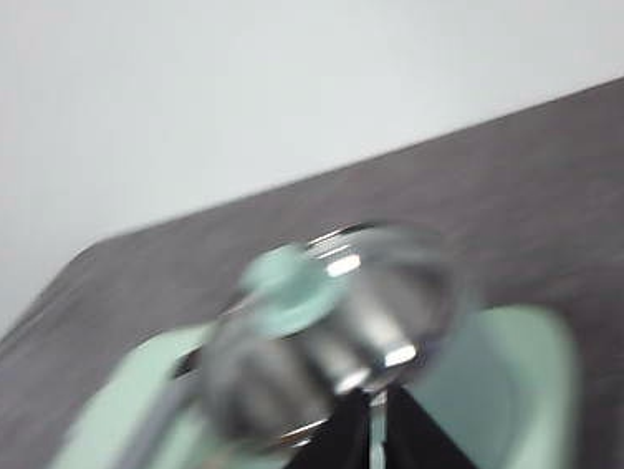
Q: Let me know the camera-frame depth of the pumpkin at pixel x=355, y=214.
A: I don't see the pumpkin anywhere in the frame.
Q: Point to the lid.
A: x=328, y=332
